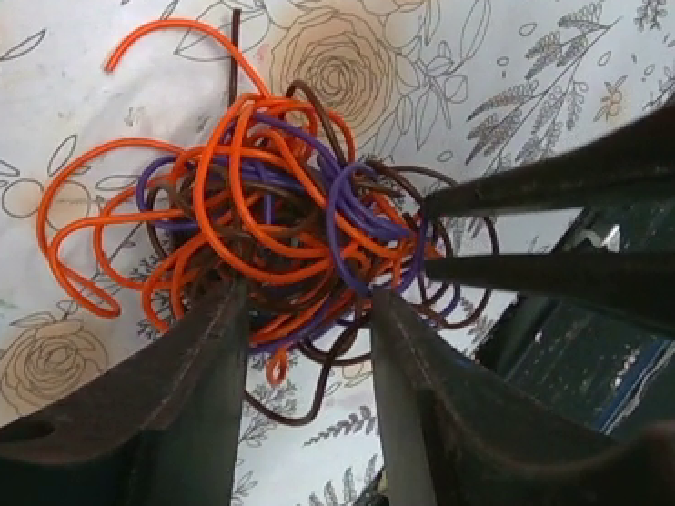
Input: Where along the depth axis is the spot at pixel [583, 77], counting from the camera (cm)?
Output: 24 centimeters
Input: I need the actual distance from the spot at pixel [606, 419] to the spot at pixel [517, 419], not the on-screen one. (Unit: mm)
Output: 242 millimeters
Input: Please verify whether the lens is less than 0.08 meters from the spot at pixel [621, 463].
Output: yes
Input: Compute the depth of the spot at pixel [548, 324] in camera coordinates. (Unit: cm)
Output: 27 centimeters
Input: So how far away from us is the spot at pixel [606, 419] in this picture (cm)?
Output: 30 centimeters
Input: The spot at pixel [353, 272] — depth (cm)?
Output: 16 centimeters
